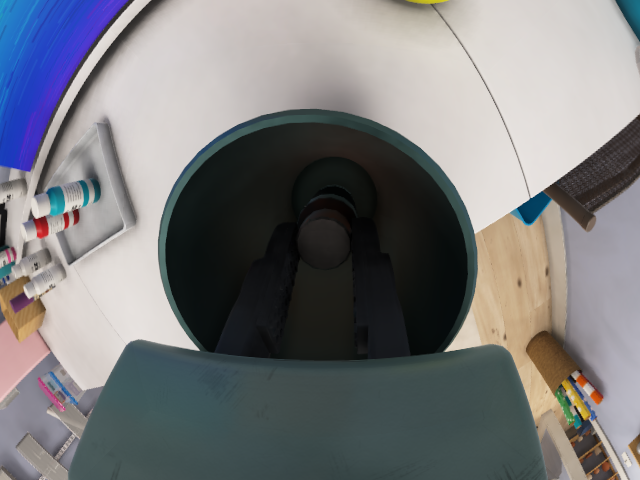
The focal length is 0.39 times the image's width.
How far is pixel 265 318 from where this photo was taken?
2.75 inches

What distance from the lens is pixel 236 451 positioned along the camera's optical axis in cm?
2.7

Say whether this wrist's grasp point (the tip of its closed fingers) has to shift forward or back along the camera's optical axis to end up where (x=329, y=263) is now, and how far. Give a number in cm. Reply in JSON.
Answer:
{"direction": "back", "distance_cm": 2.3}

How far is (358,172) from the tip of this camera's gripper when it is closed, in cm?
8.5

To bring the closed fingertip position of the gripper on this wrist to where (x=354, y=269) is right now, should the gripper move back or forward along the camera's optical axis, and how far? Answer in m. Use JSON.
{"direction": "back", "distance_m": 0.050}

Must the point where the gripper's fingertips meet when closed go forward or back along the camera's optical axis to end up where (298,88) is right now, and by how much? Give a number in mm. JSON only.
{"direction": "forward", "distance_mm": 52}

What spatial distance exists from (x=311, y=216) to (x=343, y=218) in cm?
1.5

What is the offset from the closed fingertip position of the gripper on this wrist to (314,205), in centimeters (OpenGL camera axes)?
(-0.7, 0.5, 0.7)

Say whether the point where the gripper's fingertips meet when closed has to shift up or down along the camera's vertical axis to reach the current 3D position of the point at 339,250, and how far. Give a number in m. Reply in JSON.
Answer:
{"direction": "down", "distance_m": 0.017}

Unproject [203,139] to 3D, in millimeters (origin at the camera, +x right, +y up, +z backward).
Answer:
(-110, 95, -207)

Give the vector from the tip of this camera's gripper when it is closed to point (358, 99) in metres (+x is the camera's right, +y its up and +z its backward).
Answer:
(0.028, 0.104, -0.051)

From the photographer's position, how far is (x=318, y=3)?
0.156 m

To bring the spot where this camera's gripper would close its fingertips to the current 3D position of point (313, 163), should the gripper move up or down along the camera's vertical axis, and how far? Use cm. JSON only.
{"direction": "up", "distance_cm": 5.1}

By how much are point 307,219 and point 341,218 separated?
0.015 meters

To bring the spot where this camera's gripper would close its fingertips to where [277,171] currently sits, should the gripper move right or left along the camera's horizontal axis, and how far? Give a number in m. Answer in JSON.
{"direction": "left", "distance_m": 0.027}

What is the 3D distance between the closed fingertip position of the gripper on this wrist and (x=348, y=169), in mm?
84

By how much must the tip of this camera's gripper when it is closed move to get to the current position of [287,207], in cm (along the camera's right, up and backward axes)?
(-3.0, 1.4, -6.9)

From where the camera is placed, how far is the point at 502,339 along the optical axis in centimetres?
128.5

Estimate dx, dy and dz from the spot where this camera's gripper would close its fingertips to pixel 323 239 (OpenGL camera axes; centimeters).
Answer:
(-0.2, -1.2, 2.7)

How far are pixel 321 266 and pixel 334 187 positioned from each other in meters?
0.078
